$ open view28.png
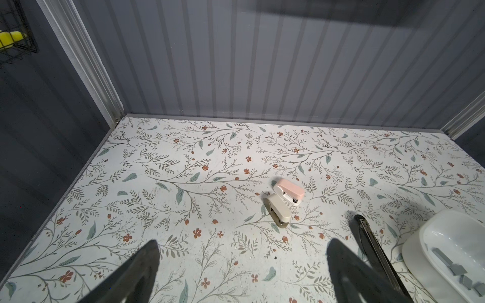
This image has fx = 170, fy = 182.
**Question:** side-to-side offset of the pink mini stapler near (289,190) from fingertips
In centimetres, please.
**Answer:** 10.5 cm right

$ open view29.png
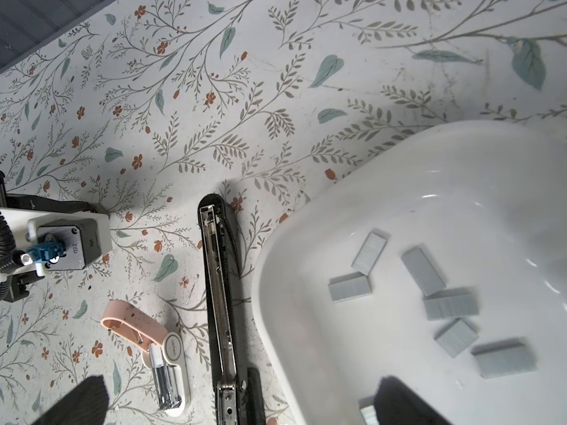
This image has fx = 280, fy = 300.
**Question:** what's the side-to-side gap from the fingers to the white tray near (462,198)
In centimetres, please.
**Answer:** 14.2 cm right

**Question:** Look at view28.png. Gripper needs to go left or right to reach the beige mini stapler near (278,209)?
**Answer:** right

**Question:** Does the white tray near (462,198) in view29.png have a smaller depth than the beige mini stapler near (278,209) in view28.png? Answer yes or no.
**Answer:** yes

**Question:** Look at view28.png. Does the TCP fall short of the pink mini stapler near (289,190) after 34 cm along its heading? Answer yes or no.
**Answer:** no

